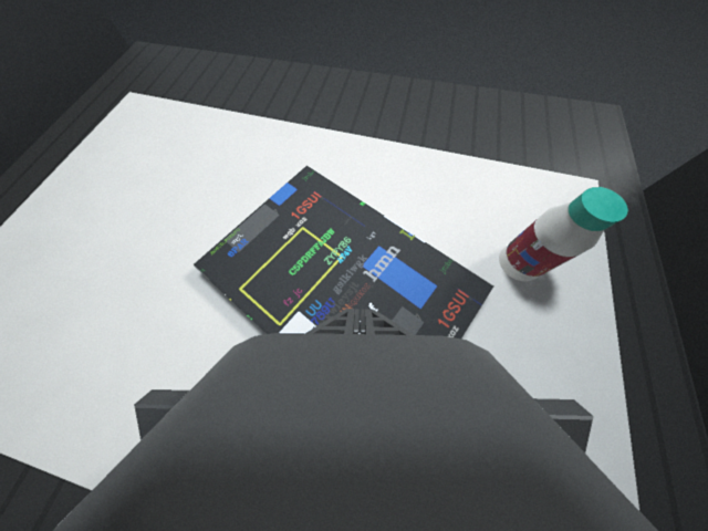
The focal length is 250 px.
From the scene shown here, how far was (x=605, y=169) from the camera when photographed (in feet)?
1.068

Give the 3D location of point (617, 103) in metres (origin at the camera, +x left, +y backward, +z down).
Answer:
(-1.482, -1.426, -0.910)

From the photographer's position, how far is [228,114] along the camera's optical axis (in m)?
0.371

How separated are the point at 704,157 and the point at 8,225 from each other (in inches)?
38.87

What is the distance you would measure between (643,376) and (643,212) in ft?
0.635

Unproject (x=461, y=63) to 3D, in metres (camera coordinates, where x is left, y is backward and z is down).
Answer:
(-0.675, -1.588, -1.263)

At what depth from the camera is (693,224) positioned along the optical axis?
40.6cm

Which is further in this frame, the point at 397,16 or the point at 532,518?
the point at 397,16

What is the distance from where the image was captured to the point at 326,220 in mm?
275

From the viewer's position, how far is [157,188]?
0.318 meters

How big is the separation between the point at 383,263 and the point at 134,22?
284.2 centimetres

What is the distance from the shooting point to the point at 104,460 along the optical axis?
207 mm

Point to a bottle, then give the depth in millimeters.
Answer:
[562, 233], 197 millimeters

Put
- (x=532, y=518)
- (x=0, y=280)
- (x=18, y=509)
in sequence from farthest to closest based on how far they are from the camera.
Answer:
(x=0, y=280)
(x=18, y=509)
(x=532, y=518)

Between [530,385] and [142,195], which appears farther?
[142,195]

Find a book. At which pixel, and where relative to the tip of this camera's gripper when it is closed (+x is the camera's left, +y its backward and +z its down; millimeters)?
(337,266), offset (19, -126, -26)

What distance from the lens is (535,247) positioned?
0.721 feet

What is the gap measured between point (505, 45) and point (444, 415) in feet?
7.838

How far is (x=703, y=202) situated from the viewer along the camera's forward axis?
0.399 metres
